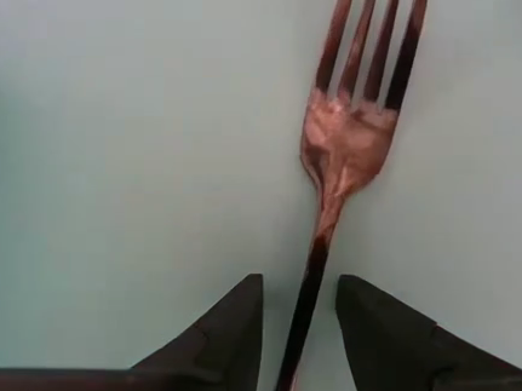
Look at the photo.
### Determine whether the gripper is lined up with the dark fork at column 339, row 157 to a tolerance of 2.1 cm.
no

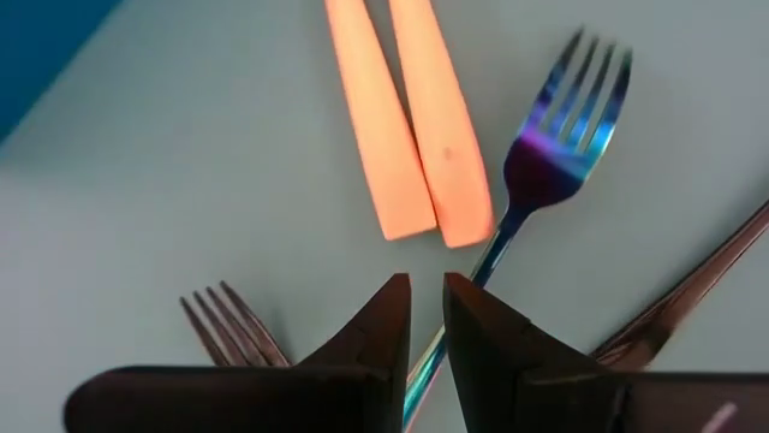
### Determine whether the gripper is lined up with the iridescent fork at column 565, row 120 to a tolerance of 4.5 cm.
no

